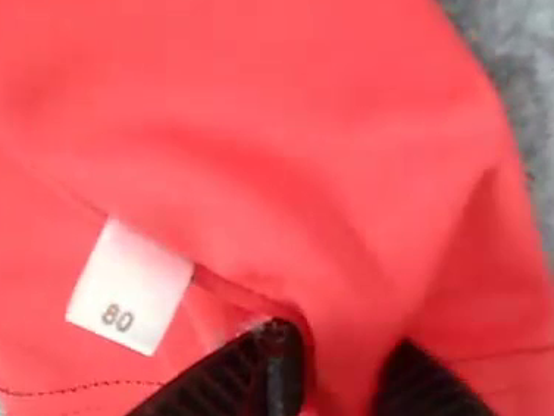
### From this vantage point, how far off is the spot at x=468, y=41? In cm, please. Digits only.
10.4

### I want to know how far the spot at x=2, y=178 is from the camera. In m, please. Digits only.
0.135

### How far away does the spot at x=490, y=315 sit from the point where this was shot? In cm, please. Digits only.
12.1

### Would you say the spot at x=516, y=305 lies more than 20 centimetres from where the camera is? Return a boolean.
false

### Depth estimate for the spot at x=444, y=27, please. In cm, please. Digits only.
9.9

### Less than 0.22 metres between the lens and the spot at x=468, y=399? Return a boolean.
true

